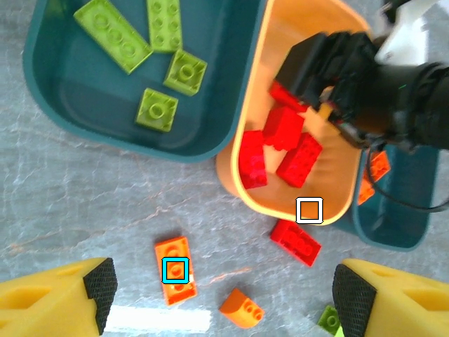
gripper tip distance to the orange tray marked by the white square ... 25 cm
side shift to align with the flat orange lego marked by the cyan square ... left: 5 cm
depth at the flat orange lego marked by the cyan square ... 28 cm
